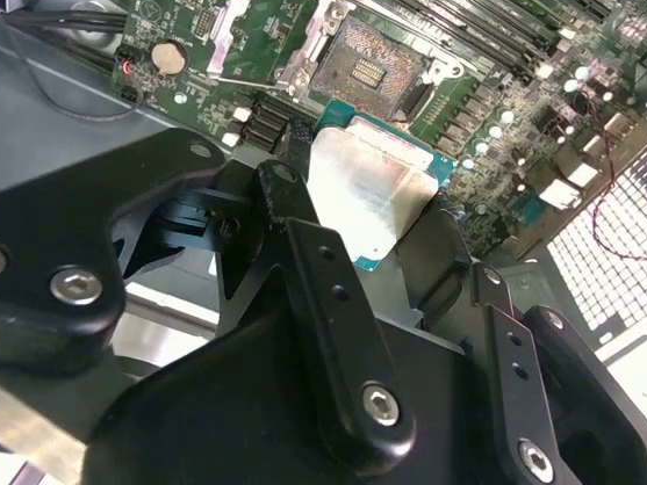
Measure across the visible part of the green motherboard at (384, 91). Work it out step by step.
Real size ≈ 32.7 cm
Endpoints: (120, 91), (633, 91)
Apparent size = 633 - 120 = 513 px
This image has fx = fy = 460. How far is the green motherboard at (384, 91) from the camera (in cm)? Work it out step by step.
Distance from the camera = focal length · real size / apparent size = 460 · 32.7 / 513 = 29.3 cm
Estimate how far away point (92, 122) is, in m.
0.271
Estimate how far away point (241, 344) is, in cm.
6.9
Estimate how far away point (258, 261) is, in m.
0.096
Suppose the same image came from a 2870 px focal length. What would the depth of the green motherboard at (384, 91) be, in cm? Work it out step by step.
Distance from the camera = focal length · real size / apparent size = 2870 · 32.7 / 513 = 182.9 cm
